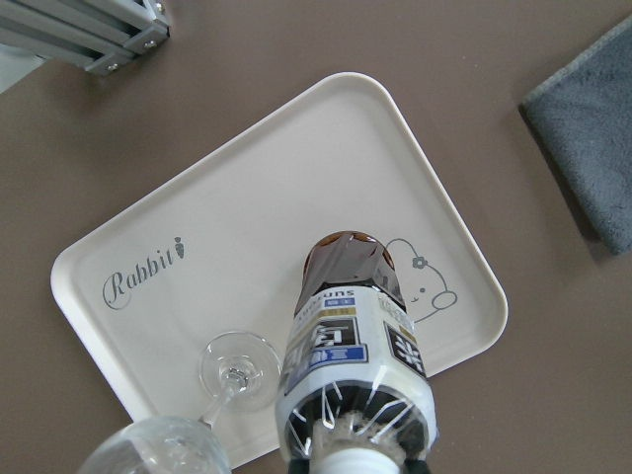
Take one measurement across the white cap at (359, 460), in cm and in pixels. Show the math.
Real span ≈ 2.3 cm
Endpoints: (320, 460), (392, 460)
Span in the image = 392 - 320 = 72 px
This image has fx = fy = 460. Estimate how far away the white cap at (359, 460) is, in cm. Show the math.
Depth = focal length × real span / span in the image = 460 × 2.3 / 72 = 14.7 cm
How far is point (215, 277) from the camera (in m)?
0.36
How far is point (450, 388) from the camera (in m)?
0.35
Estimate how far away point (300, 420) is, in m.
0.17
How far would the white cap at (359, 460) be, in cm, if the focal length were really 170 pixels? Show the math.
Depth = focal length × real span / span in the image = 170 × 2.3 / 72 = 5.4 cm
